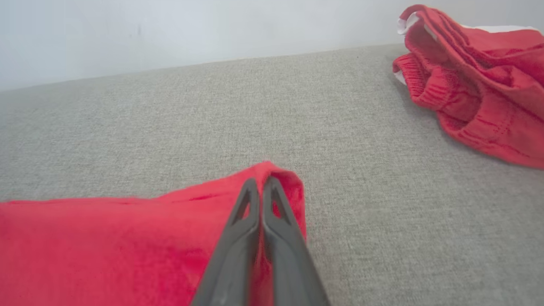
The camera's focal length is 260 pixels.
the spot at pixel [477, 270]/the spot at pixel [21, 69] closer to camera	the spot at pixel [477, 270]
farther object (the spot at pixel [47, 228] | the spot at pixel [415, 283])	the spot at pixel [47, 228]
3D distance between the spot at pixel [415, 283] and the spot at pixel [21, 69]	632 millimetres
